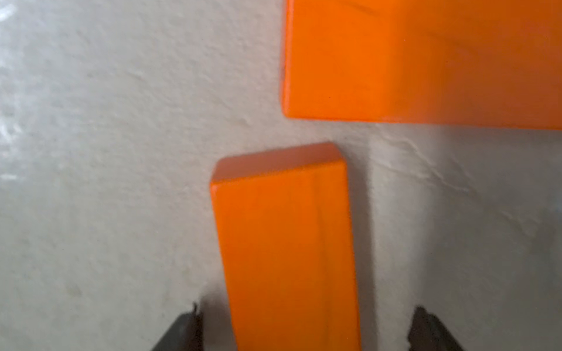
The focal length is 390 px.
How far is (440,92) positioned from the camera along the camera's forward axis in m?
0.078

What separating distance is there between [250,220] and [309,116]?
0.93 inches

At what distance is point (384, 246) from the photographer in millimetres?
105

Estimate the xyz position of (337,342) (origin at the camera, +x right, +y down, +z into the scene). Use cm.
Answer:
(1.3, 3.5, 9.5)

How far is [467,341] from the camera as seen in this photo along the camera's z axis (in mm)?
118

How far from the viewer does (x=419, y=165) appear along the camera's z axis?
0.322ft

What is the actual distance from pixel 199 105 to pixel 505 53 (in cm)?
6.7

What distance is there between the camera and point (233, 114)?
9.1 centimetres

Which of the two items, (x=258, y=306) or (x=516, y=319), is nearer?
(x=258, y=306)

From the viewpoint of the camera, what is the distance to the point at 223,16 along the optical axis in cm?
8.3

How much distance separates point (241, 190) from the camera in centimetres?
8.2

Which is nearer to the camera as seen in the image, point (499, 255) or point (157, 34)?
point (157, 34)

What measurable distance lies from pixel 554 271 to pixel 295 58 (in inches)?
3.83

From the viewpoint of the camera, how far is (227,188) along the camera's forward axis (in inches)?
3.24

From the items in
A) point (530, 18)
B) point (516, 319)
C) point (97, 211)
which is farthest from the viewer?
point (516, 319)

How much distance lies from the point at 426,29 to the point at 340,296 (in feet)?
0.186

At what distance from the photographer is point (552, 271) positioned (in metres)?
0.112

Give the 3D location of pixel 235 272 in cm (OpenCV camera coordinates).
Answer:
(-0.9, 1.9, 8.8)

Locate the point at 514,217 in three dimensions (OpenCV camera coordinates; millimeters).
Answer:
(64, 10, 106)

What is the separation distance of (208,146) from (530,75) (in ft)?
0.237

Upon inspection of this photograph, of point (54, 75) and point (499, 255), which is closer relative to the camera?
point (54, 75)

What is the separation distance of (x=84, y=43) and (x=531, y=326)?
0.138 m

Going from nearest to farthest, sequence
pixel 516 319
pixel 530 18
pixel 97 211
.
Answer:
pixel 530 18, pixel 97 211, pixel 516 319
